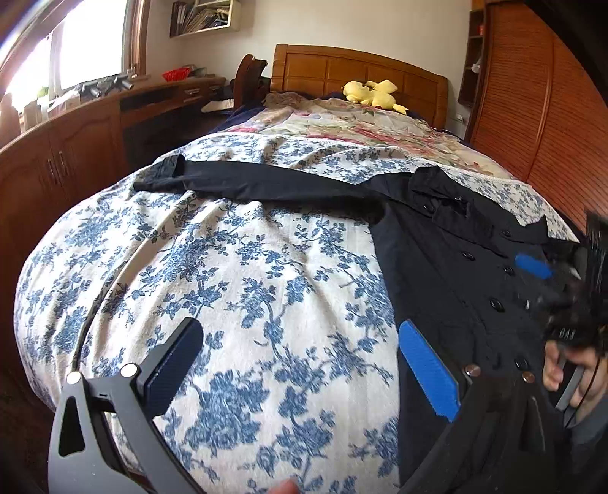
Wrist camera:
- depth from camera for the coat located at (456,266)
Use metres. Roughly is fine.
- 0.25 m.
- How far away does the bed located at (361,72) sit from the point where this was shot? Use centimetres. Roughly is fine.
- 137 cm.
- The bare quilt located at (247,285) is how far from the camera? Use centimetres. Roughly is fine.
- 22 cm.
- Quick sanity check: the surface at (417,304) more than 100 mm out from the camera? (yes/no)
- Yes.
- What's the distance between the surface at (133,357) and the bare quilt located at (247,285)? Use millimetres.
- 127 mm.
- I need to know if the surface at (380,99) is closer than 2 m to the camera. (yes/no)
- Yes.
